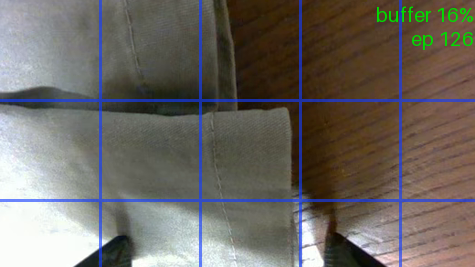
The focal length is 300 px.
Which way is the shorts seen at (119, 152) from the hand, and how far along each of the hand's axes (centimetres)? The fingertips need to go 3.0cm to the left, 3.6cm up and 0.4cm forward.
